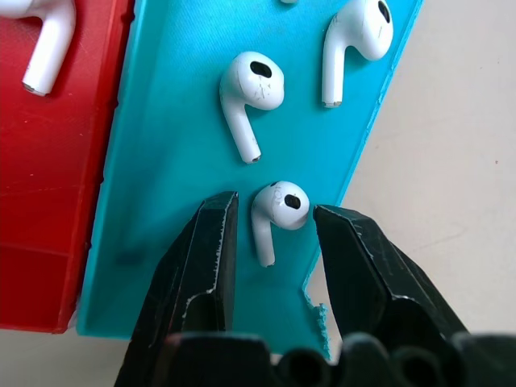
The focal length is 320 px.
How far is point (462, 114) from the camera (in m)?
0.113
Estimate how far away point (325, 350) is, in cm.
9.5
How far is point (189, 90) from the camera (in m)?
0.090
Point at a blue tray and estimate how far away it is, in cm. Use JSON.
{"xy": [172, 153], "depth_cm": 9.4}
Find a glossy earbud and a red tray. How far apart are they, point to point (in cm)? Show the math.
Glossy earbud: pixel (282, 205), depth ≈ 9.5 cm
Red tray: pixel (54, 135), depth ≈ 8.7 cm
Gap across the image ≈ 6.6 cm
Depth gap = 9.5 - 8.7 = 0.8 cm
Distance = sqrt(gap across the image^2 + depth gap^2) = sqrt(6.6^2 + 0.8^2) = 6.6 cm
